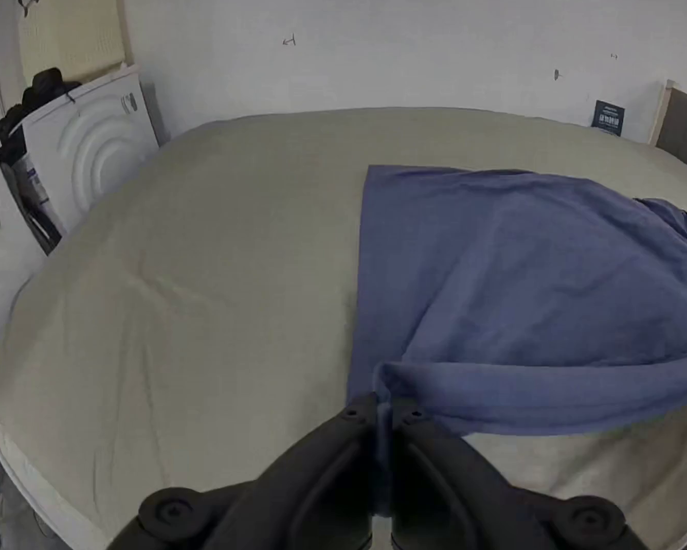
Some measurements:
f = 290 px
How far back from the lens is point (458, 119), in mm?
738 mm.

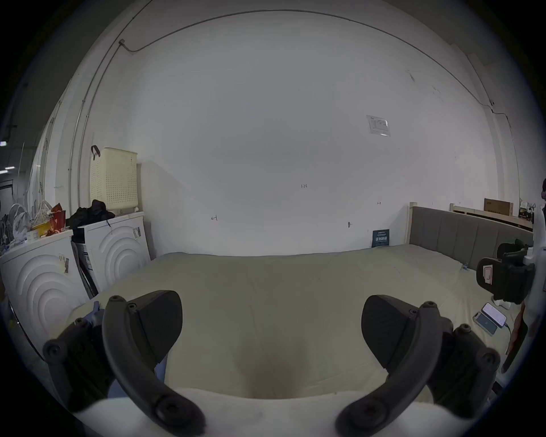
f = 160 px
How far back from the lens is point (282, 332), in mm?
415 mm.

